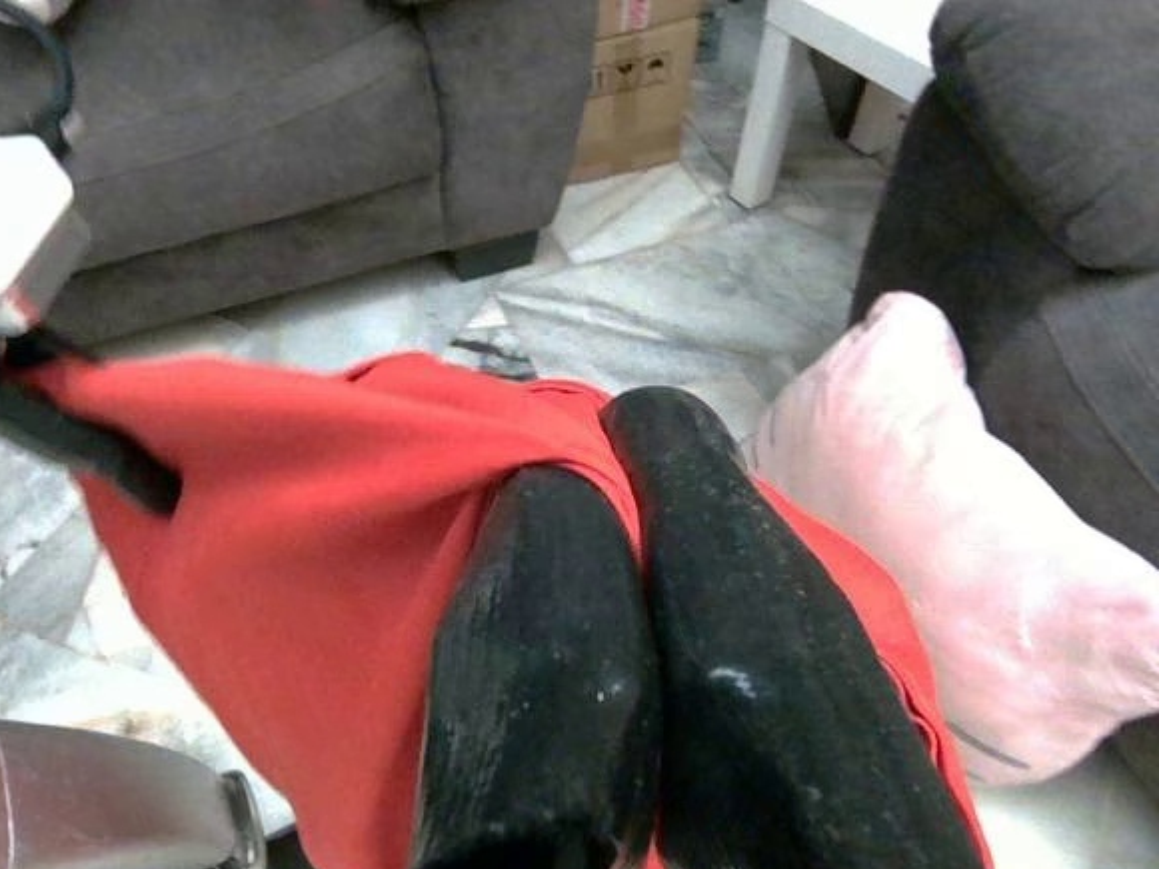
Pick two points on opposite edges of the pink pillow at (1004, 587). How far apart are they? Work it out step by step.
True size ≈ 39.0 cm
Edge pixels: (833, 347), (1107, 731)
Apparent size = √((1107 - 833)² + (731 - 347)²) = 472 px
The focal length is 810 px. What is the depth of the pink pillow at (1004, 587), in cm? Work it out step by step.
Depth = focal length · true size / apparent size = 810 · 39.0 / 472 = 66.9 cm
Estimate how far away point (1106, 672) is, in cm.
59.6
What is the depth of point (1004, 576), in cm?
63.1
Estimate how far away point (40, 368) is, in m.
0.229
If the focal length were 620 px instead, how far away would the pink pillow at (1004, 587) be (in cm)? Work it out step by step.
Depth = focal length · true size / apparent size = 620 · 39.0 / 472 = 51.2 cm
